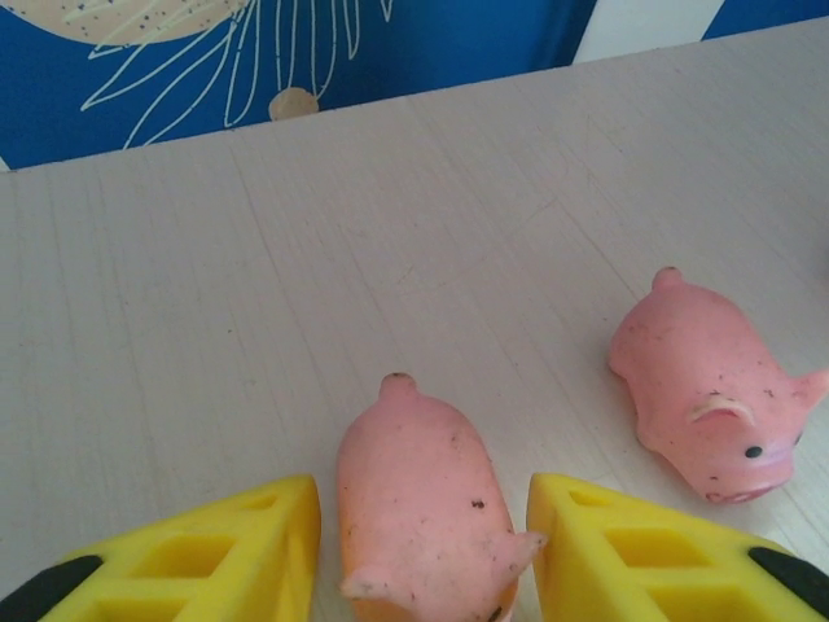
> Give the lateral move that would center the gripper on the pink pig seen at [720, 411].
0.056 m to the right.
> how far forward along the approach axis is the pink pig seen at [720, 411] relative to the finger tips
Around 0.009 m forward.
